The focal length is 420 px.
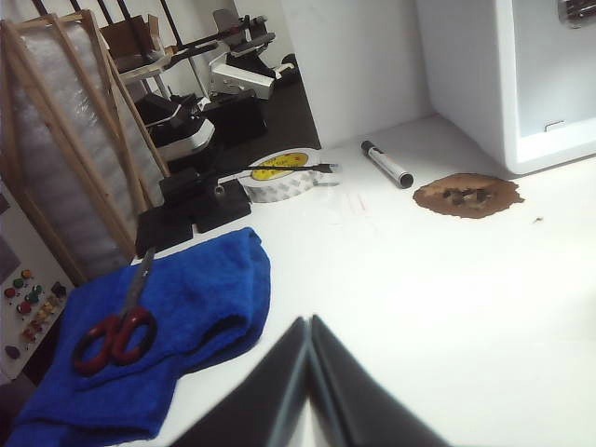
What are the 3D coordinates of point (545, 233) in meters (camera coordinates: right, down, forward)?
(0.201, 0.007, 0.357)

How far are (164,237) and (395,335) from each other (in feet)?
1.209

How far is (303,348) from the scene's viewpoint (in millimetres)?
86

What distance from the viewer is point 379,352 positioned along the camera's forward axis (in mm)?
308

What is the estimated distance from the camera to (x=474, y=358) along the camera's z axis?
11.01 inches

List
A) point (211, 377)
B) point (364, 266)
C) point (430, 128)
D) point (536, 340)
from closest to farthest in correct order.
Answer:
point (536, 340) → point (211, 377) → point (364, 266) → point (430, 128)

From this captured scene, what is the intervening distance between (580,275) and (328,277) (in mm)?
201

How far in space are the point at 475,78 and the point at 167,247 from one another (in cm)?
42.3

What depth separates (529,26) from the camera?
1.267 ft

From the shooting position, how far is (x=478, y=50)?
1.413 ft

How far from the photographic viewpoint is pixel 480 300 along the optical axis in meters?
0.318

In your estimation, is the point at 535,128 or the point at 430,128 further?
the point at 430,128

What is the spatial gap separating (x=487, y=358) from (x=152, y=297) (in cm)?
31.6

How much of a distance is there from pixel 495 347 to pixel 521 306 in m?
0.042

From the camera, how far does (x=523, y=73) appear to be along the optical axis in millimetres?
417

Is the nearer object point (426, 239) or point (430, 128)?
point (426, 239)

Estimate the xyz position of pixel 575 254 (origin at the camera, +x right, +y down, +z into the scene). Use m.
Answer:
(0.206, 0.023, 0.326)

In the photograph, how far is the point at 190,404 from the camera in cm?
32.5

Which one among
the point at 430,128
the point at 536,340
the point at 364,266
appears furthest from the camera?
the point at 430,128

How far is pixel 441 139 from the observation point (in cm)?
57.6

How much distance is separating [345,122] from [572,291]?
1.516 feet

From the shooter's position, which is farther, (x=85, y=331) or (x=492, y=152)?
(x=492, y=152)

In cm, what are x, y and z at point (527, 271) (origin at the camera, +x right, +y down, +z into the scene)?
(17.1, 3.6, 32.8)
